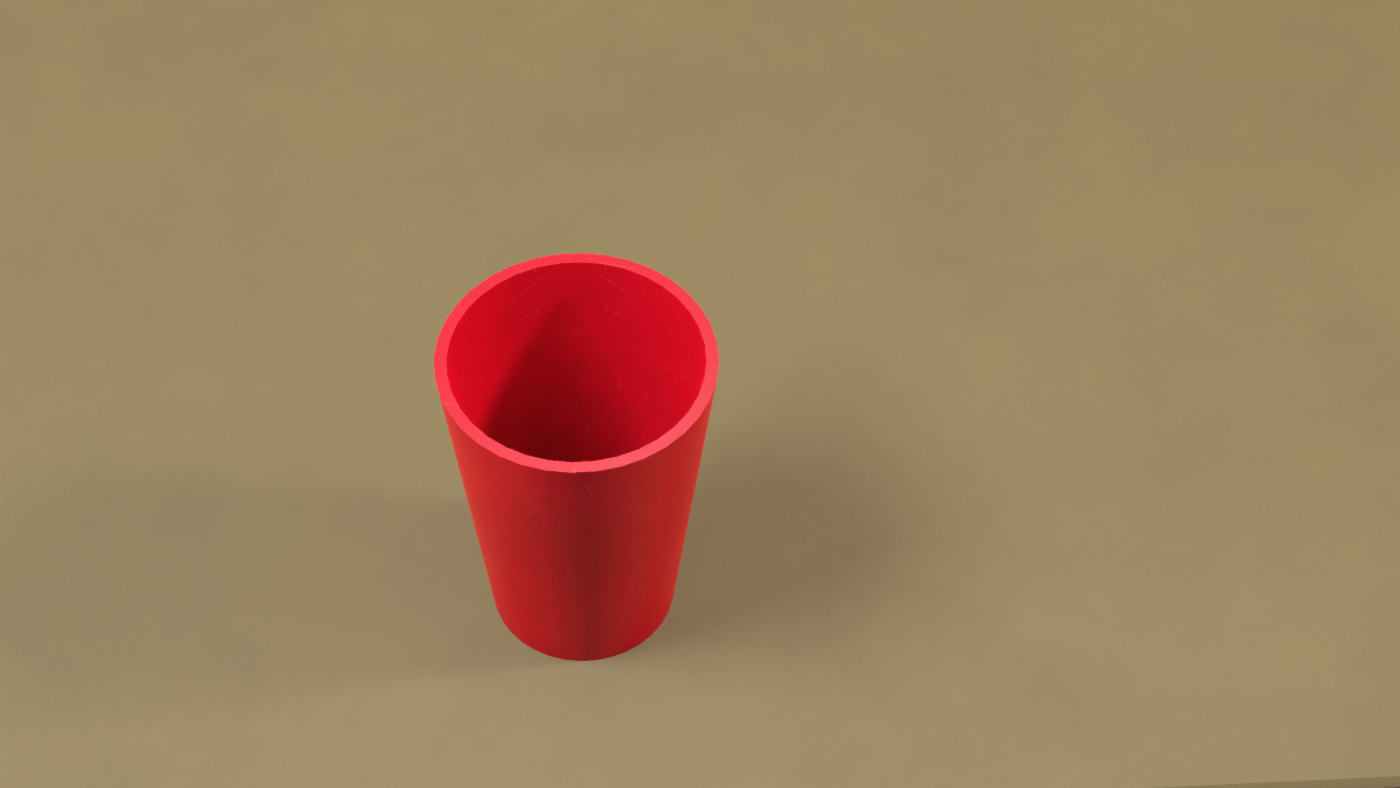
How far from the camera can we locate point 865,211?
2.808ft

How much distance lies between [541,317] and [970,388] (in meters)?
0.145

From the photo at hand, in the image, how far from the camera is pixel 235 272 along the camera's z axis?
0.838 metres

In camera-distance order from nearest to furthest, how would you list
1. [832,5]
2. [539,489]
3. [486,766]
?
1. [539,489]
2. [486,766]
3. [832,5]

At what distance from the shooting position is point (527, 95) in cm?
88.4

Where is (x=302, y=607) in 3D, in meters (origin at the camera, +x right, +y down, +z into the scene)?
(-0.104, 0.056, 0.764)

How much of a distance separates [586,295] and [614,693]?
0.343 ft

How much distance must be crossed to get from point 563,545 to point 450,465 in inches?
3.86

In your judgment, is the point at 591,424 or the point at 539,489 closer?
the point at 539,489

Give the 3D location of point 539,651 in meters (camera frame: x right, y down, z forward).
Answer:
(-0.042, 0.067, 0.756)

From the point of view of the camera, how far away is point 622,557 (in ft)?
2.341

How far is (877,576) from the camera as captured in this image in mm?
773

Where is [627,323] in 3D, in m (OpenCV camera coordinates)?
(-0.018, -0.018, 0.728)

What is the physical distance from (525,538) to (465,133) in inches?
8.02

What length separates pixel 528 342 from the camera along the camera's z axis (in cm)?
73.1

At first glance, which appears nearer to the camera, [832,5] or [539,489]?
[539,489]

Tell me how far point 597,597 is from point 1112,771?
138 millimetres

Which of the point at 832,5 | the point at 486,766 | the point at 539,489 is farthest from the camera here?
the point at 832,5

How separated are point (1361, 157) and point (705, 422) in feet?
0.901

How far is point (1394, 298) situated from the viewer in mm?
837

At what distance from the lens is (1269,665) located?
0.757 metres

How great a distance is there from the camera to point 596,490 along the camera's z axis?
683 millimetres
